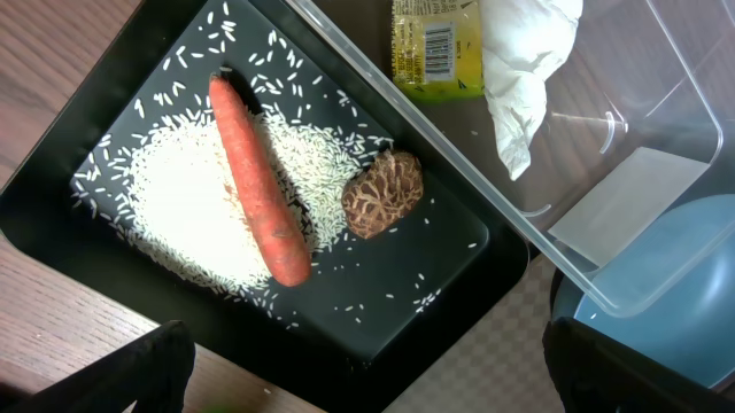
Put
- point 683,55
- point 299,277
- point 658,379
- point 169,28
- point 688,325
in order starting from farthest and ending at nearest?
point 688,325 > point 683,55 > point 299,277 > point 169,28 > point 658,379

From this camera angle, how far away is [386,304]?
295 millimetres

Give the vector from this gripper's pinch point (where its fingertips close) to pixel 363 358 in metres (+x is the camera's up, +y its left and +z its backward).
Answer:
(-0.093, 0.005, -0.215)

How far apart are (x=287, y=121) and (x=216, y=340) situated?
15.2 centimetres

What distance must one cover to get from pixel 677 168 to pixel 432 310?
0.640 ft

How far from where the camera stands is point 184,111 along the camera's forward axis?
0.730ft

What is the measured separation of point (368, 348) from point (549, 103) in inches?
9.21

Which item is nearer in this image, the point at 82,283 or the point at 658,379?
the point at 658,379

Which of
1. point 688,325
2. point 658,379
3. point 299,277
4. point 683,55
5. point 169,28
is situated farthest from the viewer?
point 688,325

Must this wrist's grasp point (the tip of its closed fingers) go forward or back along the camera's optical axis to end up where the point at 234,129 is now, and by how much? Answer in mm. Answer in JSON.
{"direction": "forward", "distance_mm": 117}

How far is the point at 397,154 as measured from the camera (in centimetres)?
23.9

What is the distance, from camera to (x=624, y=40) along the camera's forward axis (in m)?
0.260

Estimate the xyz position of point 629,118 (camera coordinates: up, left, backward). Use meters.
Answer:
(0.067, -0.197, -0.279)

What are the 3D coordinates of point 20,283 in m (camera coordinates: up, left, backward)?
(-0.050, 0.228, -0.240)

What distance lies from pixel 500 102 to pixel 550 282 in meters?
0.167

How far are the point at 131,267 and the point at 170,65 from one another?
0.427 feet

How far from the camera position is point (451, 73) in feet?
0.718

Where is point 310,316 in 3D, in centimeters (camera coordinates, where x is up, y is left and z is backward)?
(-8.4, 4.6, -28.6)

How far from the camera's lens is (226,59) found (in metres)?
0.217

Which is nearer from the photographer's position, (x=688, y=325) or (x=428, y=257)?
(x=428, y=257)

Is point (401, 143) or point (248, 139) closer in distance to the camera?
point (248, 139)

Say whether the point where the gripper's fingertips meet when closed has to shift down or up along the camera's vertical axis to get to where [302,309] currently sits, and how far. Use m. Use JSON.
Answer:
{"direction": "down", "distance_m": 0.044}

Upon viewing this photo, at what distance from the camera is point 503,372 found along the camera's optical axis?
0.343m

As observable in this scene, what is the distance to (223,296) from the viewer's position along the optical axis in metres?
0.267

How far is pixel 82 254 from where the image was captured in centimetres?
22.2

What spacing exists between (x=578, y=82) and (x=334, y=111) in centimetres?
17.5

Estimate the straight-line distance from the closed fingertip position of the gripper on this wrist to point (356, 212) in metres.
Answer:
0.148
